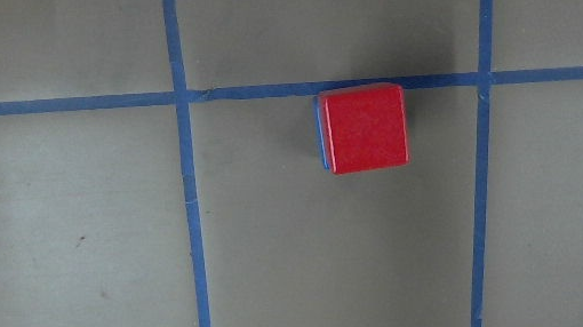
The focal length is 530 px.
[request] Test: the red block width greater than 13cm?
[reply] no
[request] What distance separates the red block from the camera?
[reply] 36cm
